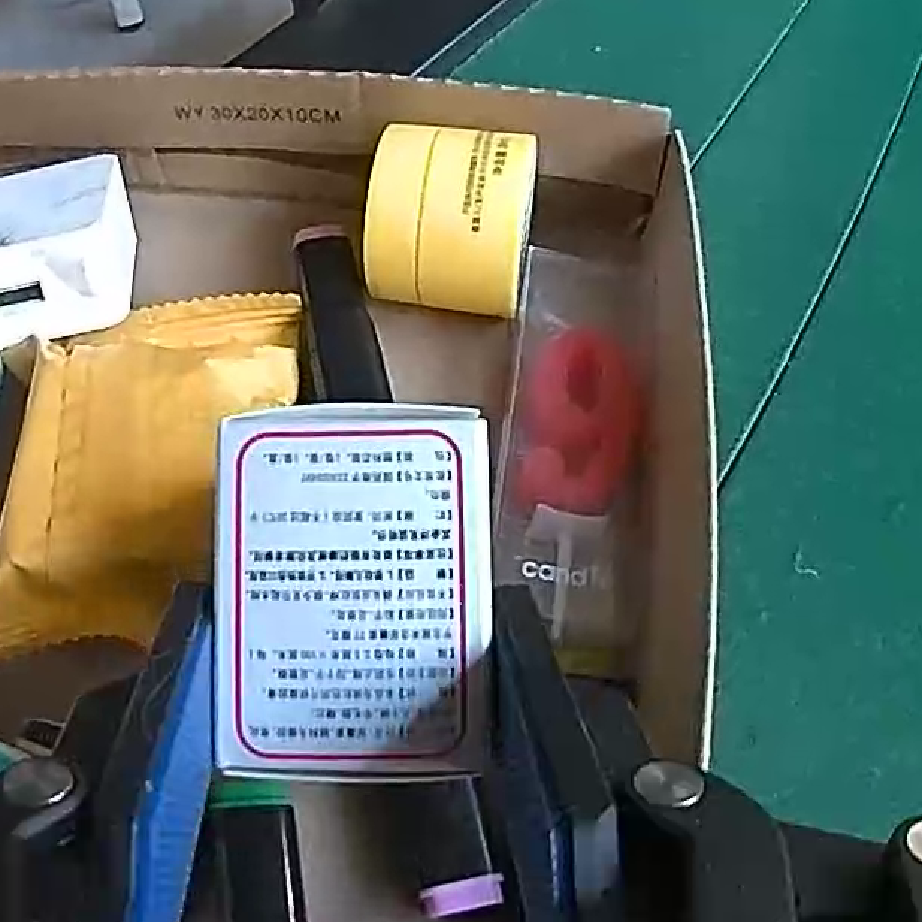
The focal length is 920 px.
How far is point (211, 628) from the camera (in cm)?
11.1
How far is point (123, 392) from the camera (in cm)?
16.5
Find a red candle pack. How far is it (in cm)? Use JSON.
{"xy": [580, 435], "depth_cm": 17.4}
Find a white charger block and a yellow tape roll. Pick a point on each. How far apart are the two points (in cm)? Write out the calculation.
White charger block: pixel (33, 245), depth ≈ 18.5 cm
Yellow tape roll: pixel (450, 217), depth ≈ 18.0 cm
Gap across the image ≈ 8.6 cm
Depth gap = 18.5 − 18.0 = 0.5 cm
Distance = √(gap across the image² + depth gap²) = √(8.6² + 0.5²) = 8.6 cm
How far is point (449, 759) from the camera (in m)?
0.103
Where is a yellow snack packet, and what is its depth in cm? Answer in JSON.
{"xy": [139, 480], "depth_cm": 15.1}
